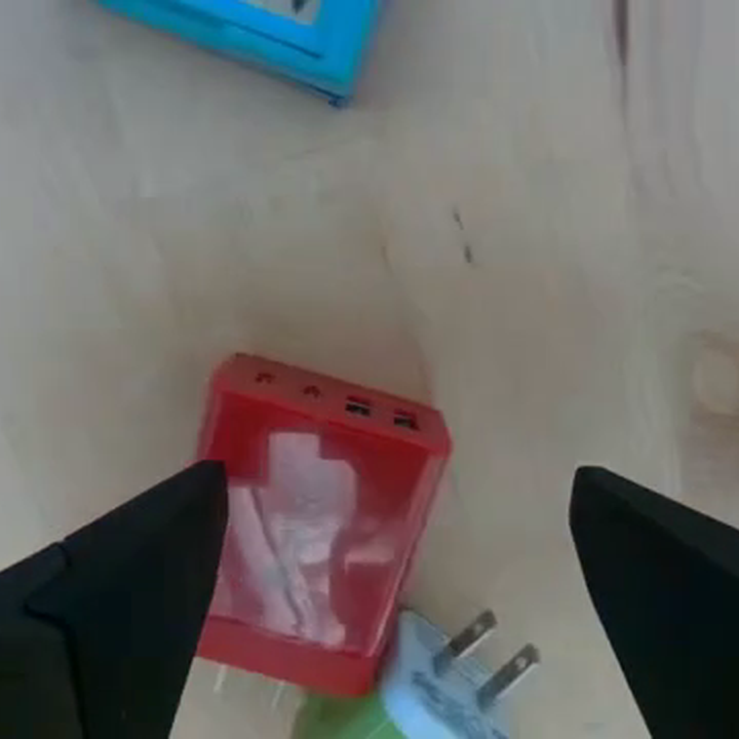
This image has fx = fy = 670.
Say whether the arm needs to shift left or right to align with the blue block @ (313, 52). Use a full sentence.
With the gripper as reference, the blue block @ (313, 52) sits to the left.
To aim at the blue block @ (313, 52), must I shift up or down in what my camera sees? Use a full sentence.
Per the wrist feed, pointing the jaws at the blue block @ (313, 52) needs a move up.
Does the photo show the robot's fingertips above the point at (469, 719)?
Yes.
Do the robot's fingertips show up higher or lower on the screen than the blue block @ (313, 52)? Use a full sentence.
In the 2D image, the robot's fingertips appear lower than the blue block @ (313, 52).
